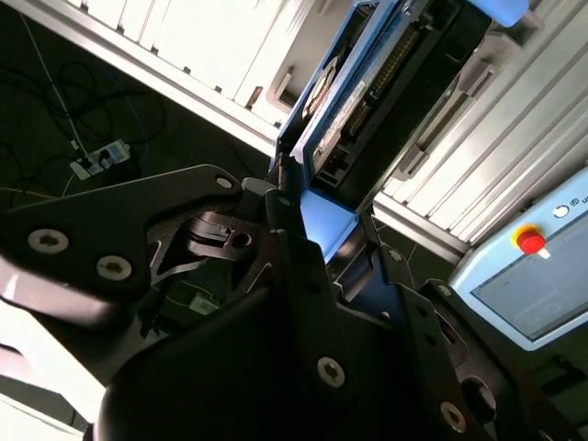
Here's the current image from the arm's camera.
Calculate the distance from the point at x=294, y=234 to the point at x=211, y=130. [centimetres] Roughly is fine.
126

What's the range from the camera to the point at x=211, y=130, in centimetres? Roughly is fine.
128

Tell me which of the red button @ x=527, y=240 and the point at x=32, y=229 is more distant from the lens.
red button @ x=527, y=240

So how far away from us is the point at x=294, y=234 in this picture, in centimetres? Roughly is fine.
10

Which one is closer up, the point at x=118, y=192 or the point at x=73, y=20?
point at x=118, y=192

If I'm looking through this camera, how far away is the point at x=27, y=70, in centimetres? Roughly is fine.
119

